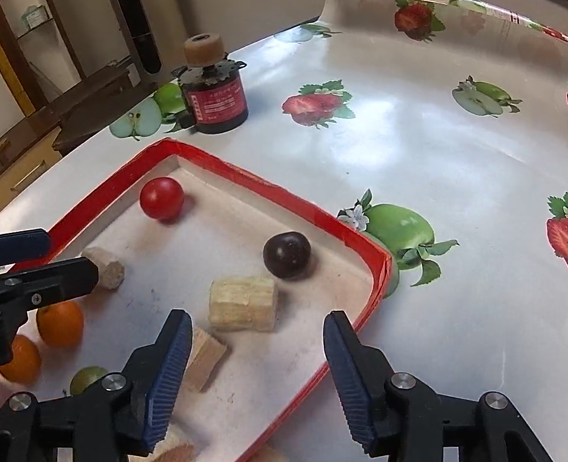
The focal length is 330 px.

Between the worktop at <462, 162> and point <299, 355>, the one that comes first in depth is point <299, 355>.
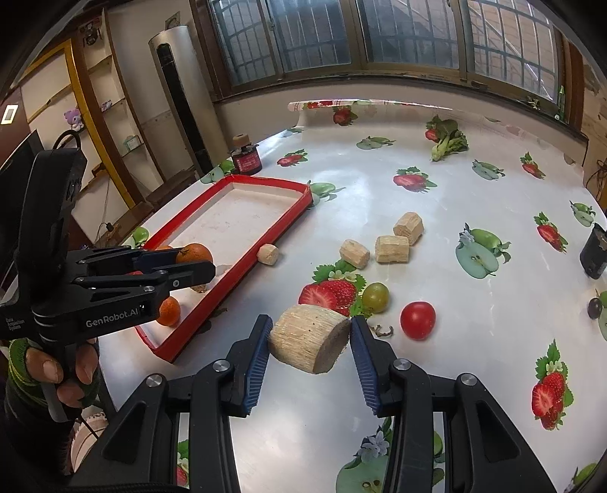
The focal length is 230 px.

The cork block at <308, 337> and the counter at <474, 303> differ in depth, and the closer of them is the cork block.
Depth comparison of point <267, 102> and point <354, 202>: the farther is point <267, 102>.
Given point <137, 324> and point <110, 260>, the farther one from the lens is point <110, 260>.
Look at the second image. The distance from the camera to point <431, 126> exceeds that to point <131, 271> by 30.6 cm.
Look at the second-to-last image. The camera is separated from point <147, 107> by 31.7 cm.
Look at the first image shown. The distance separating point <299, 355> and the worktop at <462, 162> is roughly 20.1 cm.
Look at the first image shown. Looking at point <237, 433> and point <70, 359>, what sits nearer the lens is point <237, 433>.
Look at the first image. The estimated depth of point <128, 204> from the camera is 25.0 cm.
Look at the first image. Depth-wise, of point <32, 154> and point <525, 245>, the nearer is point <525, 245>.
